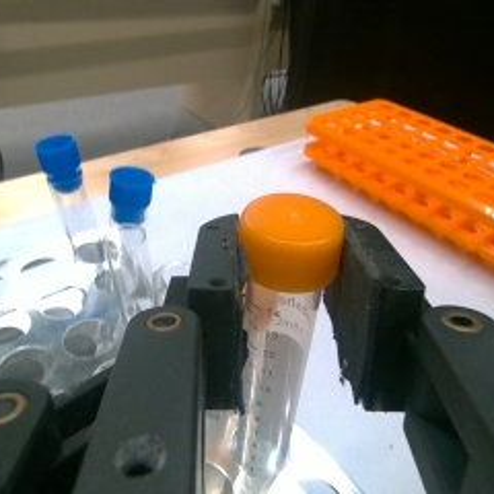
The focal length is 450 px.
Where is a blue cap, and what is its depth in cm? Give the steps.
Location: (130, 180)
Opposite edges: (131, 167), (131, 221)
Apparent span = 221 - 167 = 54 px
Physical span ≈ 2.0 cm
Depth = focal length × physical span / apparent span = 450 × 2.0 / 54 = 16.7 cm
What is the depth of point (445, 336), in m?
0.069
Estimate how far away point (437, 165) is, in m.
0.370
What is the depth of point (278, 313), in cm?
10.2
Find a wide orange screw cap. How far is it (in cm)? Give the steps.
Location: (291, 227)
Opposite edges: (241, 242), (340, 242)
Apparent span = 340 - 241 = 99 px
Physical span ≈ 2.2 cm
Depth = focal length × physical span / apparent span = 450 × 2.2 / 99 = 10.0 cm
